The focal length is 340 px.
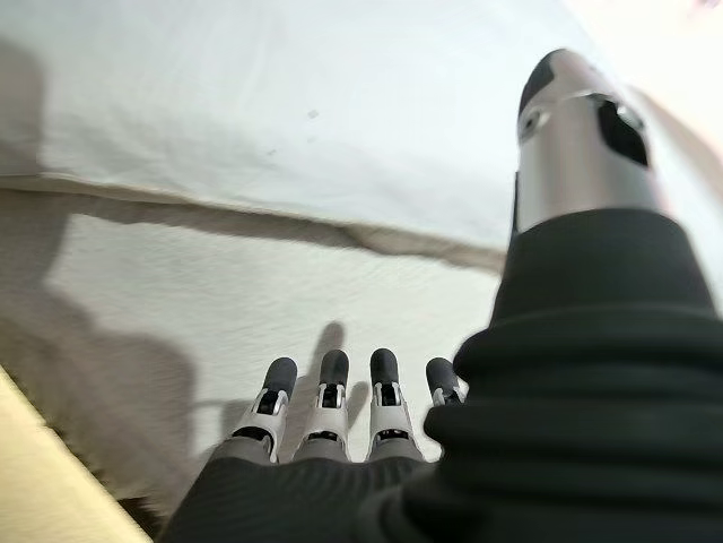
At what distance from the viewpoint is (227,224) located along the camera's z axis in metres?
0.218

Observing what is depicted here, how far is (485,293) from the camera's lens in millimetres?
211

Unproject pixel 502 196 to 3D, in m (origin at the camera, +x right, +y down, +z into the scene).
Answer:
(0.088, -0.049, 0.207)

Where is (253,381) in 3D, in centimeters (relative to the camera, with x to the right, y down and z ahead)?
(-6.3, 6.3, 20.7)

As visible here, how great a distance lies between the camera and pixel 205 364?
0.698 ft

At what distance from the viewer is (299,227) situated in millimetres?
215

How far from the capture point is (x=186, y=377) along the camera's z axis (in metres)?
0.213

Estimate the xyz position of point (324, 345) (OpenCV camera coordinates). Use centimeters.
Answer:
(-1.9, 4.1, 20.3)

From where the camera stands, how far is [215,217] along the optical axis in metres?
0.221

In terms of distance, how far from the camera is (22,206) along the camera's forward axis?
0.743 feet

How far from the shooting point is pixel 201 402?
211mm

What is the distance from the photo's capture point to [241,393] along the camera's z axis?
208 millimetres
